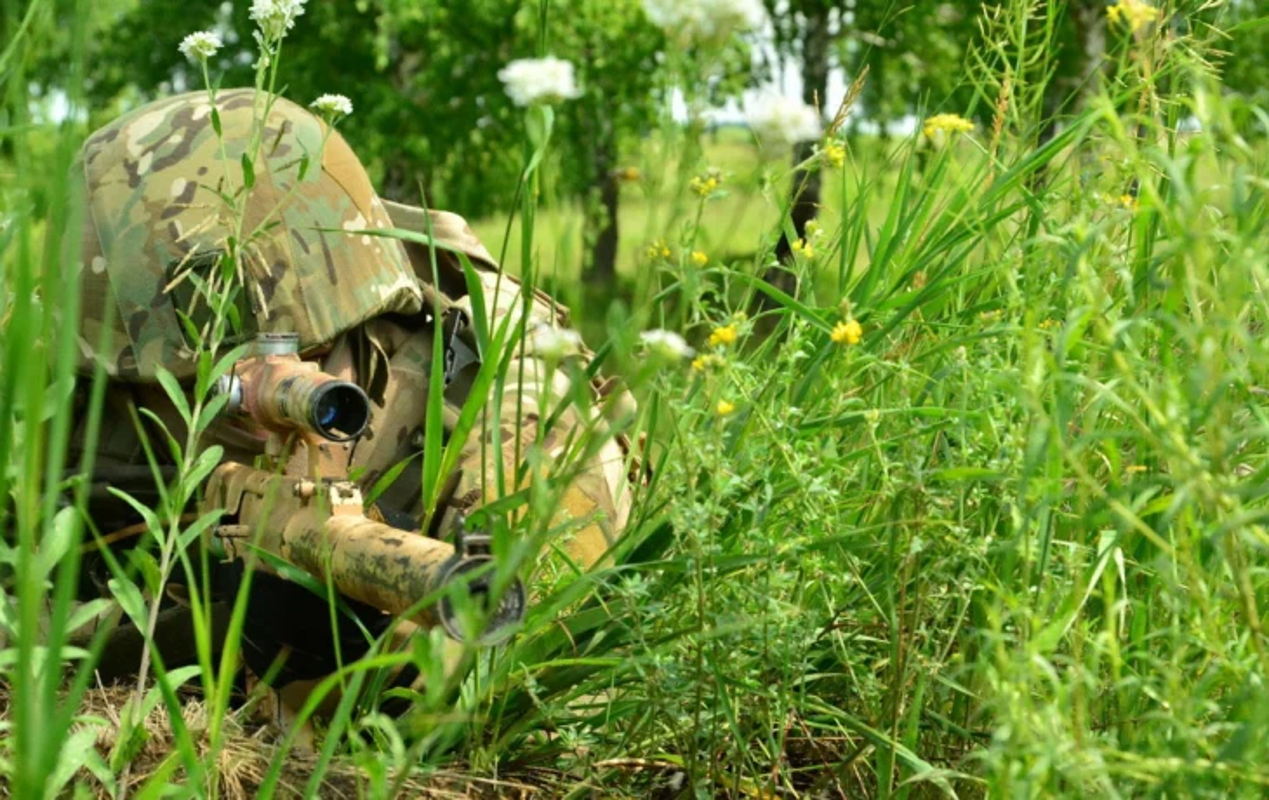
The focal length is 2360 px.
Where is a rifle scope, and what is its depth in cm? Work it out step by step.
Location: (296, 393)
Edges: (235, 371), (369, 421)
Apparent size = √((369 − 235)² + (421 − 371)²) = 143 px
Real size ≈ 10.8 cm
Distance = focal length × real size ÷ apparent size = 2360 × 10.8 ÷ 143 = 178.2 cm
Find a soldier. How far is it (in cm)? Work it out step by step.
Location: (331, 326)
Edges: (86, 153), (586, 566)
Apparent size = √((586 − 86)² + (566 − 153)²) = 649 px
Real size ≈ 57.4 cm
Distance = focal length × real size ÷ apparent size = 2360 × 57.4 ÷ 649 = 208.7 cm
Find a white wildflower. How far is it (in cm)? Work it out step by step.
Location: (539, 80)
Edges: (498, 77), (576, 82)
Apparent size = √((576 − 498)² + (82 − 77)²) = 78 px
Real size ≈ 4.4 cm
Distance = focal length × real size ÷ apparent size = 2360 × 4.4 ÷ 78 = 133.1 cm
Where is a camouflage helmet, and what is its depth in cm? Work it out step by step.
Location: (197, 221)
Edges: (86, 239), (388, 225)
Apparent size = √((388 − 86)² + (239 − 225)²) = 302 px
Real size ≈ 26.7 cm
Distance = focal length × real size ÷ apparent size = 2360 × 26.7 ÷ 302 = 208.6 cm
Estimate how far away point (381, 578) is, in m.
1.563
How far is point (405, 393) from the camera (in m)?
2.210
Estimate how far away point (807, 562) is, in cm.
160.6
